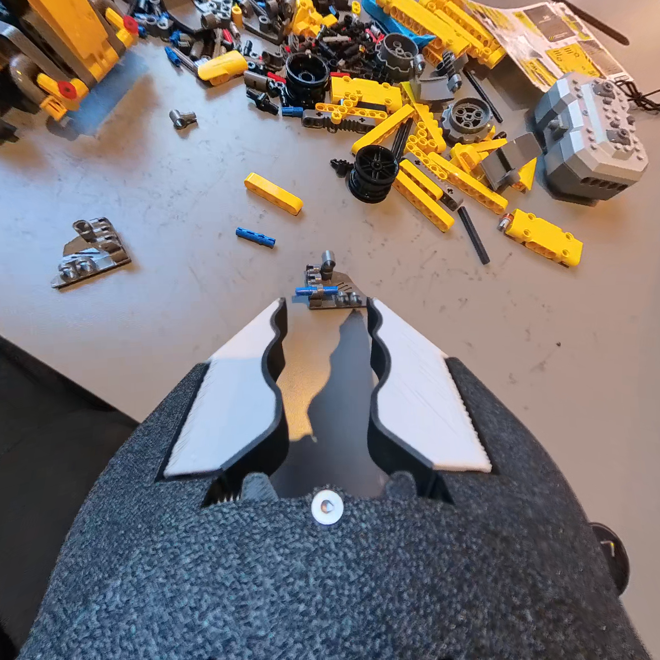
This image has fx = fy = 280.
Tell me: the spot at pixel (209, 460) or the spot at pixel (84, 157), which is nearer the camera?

the spot at pixel (209, 460)

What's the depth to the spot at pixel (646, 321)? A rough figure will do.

8 inches

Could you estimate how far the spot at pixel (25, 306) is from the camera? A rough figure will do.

6 inches

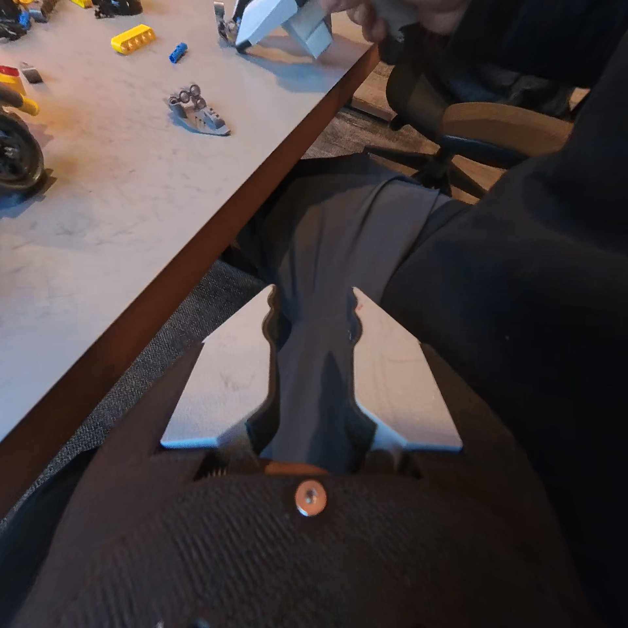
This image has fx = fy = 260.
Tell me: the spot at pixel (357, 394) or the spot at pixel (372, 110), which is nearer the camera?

the spot at pixel (357, 394)

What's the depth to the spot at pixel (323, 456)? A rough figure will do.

7 inches

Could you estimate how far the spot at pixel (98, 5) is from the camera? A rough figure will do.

9 inches

